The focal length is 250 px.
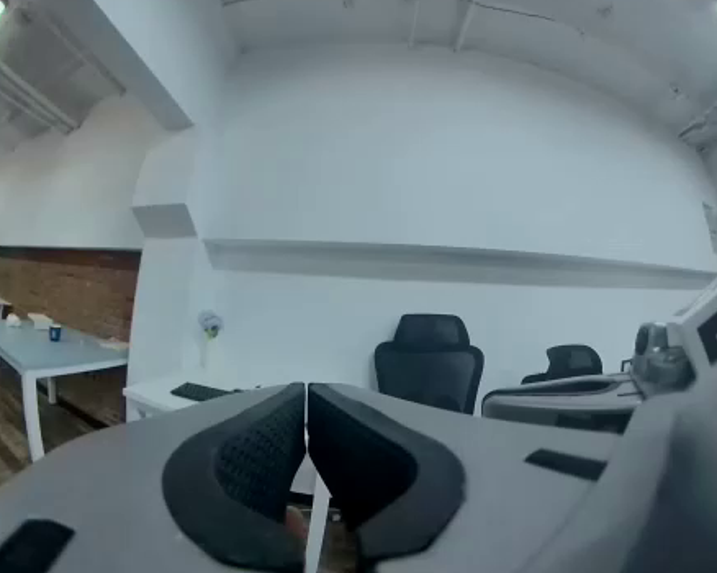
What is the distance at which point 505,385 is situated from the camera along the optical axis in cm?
130.6

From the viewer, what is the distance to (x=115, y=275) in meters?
1.203

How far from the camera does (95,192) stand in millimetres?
1118

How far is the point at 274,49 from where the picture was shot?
4.288 ft

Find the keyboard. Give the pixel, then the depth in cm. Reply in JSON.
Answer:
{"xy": [202, 393], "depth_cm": 78.1}

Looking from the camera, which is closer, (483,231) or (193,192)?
(193,192)

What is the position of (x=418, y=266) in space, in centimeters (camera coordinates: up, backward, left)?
(10.8, -134.9, -32.4)

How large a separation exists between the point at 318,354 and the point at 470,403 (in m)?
0.792

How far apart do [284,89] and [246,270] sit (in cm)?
121.8

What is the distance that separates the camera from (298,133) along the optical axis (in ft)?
4.018

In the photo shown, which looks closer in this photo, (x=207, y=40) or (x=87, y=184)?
(x=207, y=40)

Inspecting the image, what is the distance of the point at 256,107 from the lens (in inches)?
48.50

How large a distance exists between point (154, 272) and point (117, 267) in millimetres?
584

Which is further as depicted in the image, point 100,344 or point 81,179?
point 81,179

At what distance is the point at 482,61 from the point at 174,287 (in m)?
2.608

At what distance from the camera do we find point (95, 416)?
42.02 inches

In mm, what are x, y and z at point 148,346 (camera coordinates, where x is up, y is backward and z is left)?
(-352, -1007, 1089)

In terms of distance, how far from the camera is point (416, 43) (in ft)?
4.542
